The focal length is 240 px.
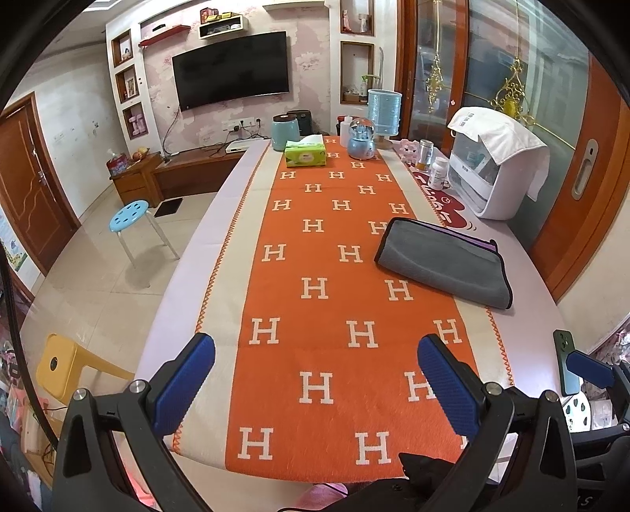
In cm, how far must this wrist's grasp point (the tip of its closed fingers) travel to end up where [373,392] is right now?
22.5

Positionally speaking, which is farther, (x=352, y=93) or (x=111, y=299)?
(x=352, y=93)

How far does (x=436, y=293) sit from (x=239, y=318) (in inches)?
13.69

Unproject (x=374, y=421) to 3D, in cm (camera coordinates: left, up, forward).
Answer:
(-8.0, -20.1, 26.2)

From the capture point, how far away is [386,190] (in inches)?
25.44

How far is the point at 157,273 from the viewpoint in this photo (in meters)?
1.461

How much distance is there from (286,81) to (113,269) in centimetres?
218.7

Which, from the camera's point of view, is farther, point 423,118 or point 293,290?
point 423,118

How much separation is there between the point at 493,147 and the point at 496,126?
0.071 metres

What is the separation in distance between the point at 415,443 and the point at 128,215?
1660mm

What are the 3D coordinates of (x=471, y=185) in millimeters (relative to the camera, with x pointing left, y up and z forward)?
(-443, 229, 544)

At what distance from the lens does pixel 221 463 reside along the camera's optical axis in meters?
0.218

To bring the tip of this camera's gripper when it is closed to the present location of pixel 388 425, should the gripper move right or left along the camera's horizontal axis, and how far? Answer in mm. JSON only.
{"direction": "right", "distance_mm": 98}

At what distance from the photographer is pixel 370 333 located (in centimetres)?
35.4

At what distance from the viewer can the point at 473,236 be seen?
513 mm

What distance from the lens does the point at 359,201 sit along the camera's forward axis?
60.2 cm

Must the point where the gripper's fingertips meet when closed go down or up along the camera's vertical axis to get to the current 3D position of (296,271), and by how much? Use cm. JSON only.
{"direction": "up", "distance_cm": 2.7}

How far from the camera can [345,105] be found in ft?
5.953

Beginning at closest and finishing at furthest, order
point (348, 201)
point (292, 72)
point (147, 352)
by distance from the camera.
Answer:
point (147, 352) < point (348, 201) < point (292, 72)

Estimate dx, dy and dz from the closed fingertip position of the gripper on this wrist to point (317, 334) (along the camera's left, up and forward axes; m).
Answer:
(-0.006, -0.068, 0.225)

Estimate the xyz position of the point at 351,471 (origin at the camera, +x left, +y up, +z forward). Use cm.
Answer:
(-4.7, -25.2, 21.6)

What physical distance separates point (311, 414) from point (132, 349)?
1359 mm

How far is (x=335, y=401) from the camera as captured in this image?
0.935ft

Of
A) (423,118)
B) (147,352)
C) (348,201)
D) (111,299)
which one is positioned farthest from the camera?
(111,299)

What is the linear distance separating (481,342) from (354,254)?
0.295 meters

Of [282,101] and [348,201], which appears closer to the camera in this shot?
[348,201]

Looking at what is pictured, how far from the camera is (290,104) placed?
1882 mm
